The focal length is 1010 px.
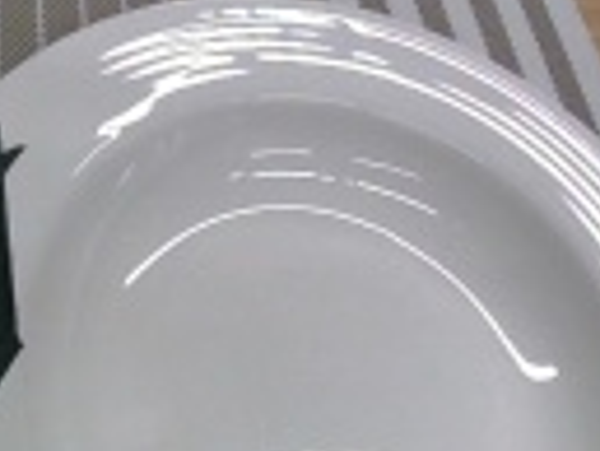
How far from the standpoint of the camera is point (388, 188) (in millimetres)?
280

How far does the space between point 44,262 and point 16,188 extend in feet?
0.06

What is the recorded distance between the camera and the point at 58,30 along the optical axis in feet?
0.94

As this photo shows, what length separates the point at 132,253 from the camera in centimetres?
24.6

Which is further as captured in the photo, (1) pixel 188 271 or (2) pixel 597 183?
(2) pixel 597 183

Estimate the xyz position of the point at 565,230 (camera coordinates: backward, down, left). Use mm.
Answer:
(-272, 1, -71)

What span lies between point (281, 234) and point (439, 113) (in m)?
0.06

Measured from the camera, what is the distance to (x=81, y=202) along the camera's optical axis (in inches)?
9.13

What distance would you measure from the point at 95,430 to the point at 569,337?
4.87 inches

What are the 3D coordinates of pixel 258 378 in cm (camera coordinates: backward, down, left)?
(-25.2, 3.7, 1.0)

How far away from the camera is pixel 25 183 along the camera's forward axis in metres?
0.22

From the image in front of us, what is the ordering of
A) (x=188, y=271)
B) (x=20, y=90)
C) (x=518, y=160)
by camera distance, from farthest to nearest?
(x=518, y=160) → (x=188, y=271) → (x=20, y=90)

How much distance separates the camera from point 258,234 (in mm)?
271

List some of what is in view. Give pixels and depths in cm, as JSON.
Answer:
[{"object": "plate", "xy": [346, 337], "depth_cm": 26.7}]

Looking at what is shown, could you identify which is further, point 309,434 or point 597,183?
point 597,183

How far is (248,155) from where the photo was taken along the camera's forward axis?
265 mm

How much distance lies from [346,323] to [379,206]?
0.115ft

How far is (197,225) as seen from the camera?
260mm
